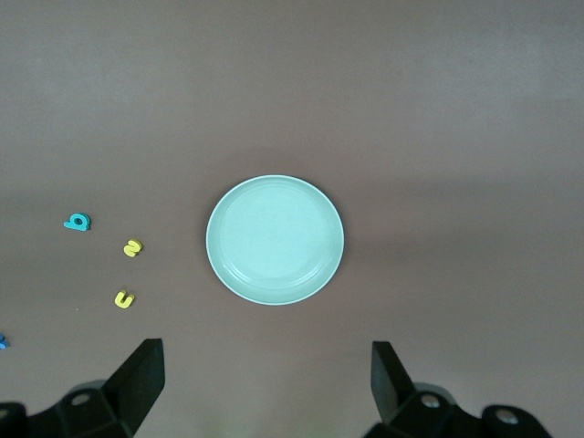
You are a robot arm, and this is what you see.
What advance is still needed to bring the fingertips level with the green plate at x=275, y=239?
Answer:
Counting only the direction the gripper points, the green plate is ahead of the jaw tips by 367 millimetres.
